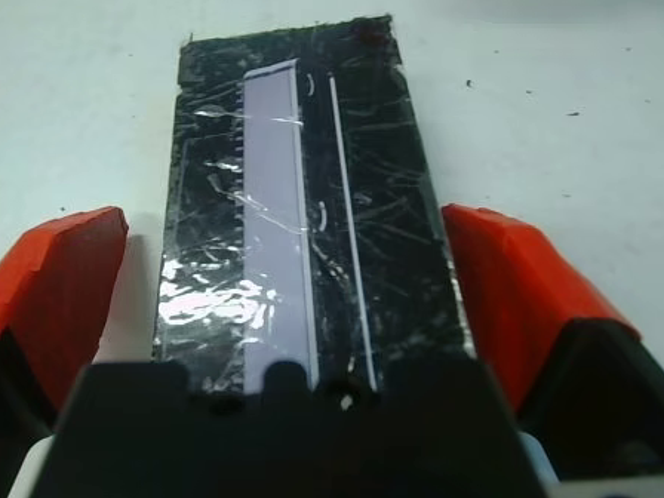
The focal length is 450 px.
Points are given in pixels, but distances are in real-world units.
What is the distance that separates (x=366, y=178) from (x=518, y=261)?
37 mm

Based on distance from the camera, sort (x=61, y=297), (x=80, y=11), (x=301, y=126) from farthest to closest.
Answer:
(x=80, y=11) > (x=301, y=126) > (x=61, y=297)

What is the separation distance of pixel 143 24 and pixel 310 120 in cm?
10.1

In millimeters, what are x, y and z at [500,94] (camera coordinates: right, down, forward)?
(57, -53, 162)

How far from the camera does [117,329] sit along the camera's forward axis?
12.1 centimetres

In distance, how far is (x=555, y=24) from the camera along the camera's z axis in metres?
0.175

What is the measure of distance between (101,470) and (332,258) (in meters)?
0.060

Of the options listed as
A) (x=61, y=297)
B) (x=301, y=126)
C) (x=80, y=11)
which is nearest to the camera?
(x=61, y=297)

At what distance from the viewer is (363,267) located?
0.095m

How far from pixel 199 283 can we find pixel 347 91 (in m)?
0.068

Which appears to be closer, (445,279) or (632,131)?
(445,279)

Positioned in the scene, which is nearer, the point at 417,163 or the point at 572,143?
the point at 417,163

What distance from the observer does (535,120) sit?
15.8 centimetres

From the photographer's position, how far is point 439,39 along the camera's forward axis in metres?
0.171

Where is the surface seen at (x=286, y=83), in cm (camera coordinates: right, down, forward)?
(-1.3, -4.6, 12.6)

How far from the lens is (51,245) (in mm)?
85

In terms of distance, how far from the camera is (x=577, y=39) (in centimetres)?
17.3

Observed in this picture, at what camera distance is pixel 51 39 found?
166 millimetres

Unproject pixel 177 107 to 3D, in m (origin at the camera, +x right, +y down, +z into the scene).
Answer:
(-0.043, -0.040, 0.122)

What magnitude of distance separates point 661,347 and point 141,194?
15.7cm

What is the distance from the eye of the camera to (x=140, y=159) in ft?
0.475

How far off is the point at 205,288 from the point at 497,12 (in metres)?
0.156
